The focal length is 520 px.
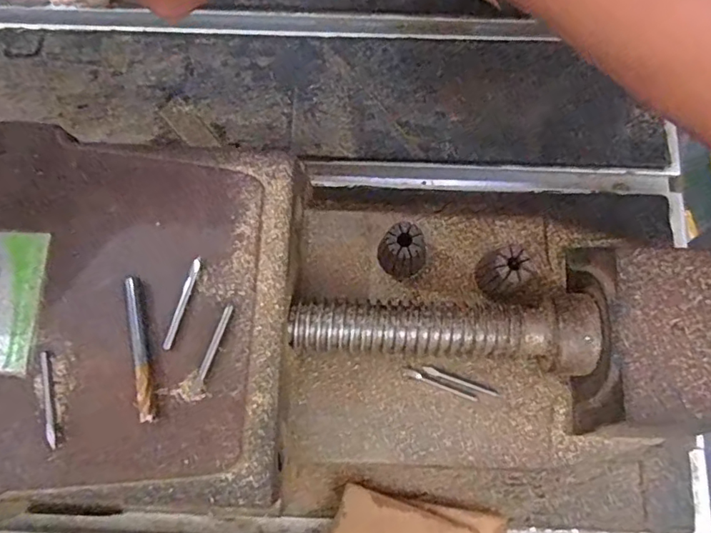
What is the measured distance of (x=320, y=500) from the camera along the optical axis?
0.267 meters

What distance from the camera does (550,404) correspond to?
213mm

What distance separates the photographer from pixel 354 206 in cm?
30.0

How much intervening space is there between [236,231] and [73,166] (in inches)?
2.65

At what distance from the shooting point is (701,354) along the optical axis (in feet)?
0.579

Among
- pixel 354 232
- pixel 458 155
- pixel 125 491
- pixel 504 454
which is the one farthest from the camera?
pixel 458 155

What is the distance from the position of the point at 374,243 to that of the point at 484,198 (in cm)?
10.2

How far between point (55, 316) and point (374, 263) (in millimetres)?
123

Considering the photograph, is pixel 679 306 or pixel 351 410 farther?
pixel 351 410

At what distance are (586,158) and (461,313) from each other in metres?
0.165

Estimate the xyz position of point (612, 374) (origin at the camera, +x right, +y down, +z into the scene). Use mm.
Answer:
(90, 38, 180)

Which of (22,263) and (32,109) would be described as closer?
(22,263)

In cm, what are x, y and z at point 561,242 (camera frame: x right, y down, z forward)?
(9.1, -1.1, 22.8)

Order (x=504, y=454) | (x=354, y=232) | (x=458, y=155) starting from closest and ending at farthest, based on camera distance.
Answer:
(x=504, y=454)
(x=354, y=232)
(x=458, y=155)

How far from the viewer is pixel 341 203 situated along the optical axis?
0.989 ft

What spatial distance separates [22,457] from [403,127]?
0.243 meters

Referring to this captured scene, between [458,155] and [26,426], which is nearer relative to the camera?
[26,426]

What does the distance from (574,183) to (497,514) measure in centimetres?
19.6

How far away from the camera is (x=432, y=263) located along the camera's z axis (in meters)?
0.227

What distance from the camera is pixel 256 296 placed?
18.5 cm

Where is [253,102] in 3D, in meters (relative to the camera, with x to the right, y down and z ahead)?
(-0.062, -0.099, 0.315)

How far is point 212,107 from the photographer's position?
31.4cm

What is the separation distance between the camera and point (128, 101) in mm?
317
